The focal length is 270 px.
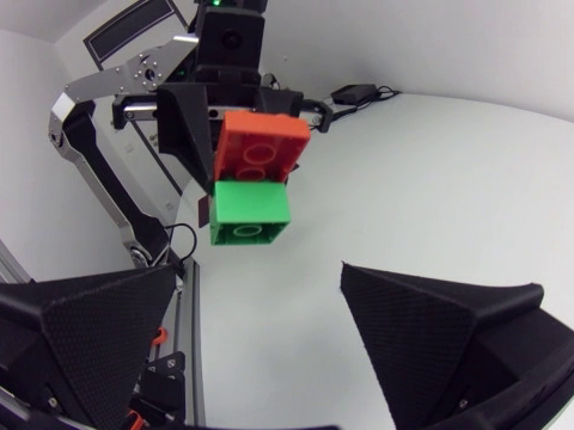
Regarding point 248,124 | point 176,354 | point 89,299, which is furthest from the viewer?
point 176,354

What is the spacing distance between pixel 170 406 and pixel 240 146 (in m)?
0.314

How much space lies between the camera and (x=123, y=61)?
215.1 cm

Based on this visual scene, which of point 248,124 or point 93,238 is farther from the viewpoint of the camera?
point 93,238

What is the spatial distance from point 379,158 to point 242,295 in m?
0.435

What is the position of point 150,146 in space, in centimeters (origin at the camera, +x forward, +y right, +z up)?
(275.6, -155.2, 77.8)

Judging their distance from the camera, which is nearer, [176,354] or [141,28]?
[176,354]

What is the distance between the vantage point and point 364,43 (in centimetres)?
91.2

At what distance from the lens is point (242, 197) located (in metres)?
0.110

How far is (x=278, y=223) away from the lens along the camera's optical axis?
12.2 cm

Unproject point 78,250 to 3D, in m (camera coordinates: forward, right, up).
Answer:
(1.368, -1.329, -0.249)

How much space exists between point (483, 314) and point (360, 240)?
1.305ft

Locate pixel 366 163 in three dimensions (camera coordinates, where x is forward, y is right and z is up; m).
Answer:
(0.624, 0.191, 0.122)

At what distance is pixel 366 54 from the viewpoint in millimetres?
952

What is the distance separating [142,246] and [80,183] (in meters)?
1.877

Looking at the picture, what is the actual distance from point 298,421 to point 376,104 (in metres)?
1.012

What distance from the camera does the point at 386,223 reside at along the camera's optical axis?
431 millimetres

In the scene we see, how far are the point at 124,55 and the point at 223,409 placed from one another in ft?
10.237

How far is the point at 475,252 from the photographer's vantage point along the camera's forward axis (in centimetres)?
29.5

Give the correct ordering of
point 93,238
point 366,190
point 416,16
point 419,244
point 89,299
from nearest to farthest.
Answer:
point 89,299 → point 419,244 → point 366,190 → point 416,16 → point 93,238

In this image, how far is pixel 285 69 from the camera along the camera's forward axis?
6.264 ft

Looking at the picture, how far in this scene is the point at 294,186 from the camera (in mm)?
707

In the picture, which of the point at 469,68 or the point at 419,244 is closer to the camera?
the point at 419,244
